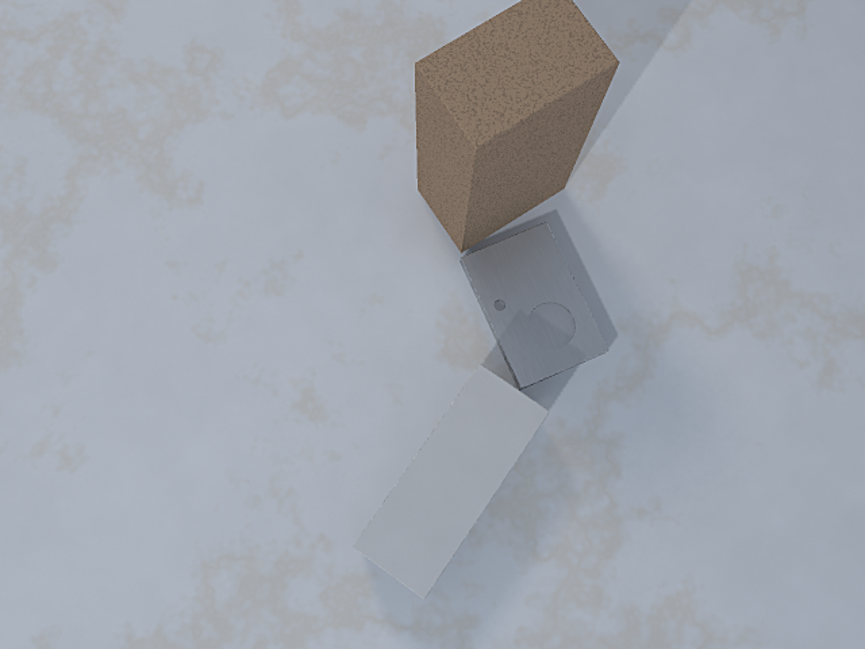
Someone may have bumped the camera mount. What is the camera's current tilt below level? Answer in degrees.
78°

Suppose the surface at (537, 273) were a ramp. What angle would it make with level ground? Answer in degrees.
0°

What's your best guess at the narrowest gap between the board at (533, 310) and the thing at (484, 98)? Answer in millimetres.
5 millimeters

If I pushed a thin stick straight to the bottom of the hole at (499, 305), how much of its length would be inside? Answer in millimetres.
4 millimeters

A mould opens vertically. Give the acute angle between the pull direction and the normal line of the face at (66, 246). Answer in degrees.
0°

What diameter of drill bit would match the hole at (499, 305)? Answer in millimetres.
8 millimeters

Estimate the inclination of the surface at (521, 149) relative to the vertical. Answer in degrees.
0°

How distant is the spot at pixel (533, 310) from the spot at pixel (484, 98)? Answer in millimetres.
180 millimeters

